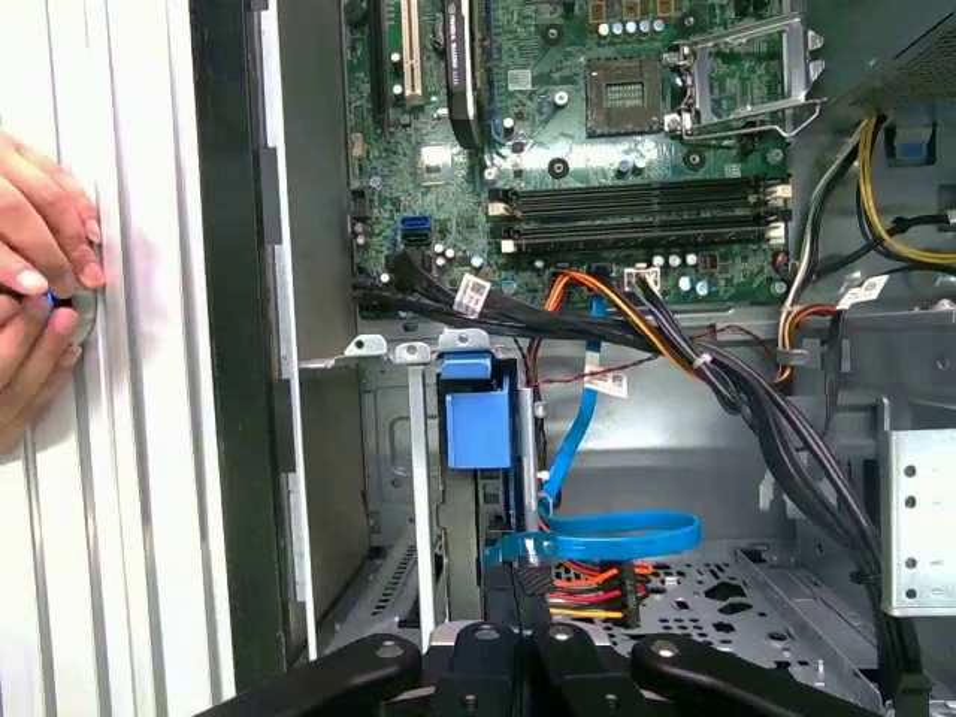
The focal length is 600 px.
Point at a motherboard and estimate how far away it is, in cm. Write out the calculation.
Location: (519, 148)
Opposite edges: (348, 153), (787, 153)
Size in pixels = 787 − 348 = 439 px
Actual size ≈ 24.6 cm
Distance = focal length × actual size ÷ size in pixels = 600 × 24.6 ÷ 439 = 33.6 cm
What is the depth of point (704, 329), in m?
0.340
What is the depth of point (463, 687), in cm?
9.7
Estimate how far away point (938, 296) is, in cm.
31.8
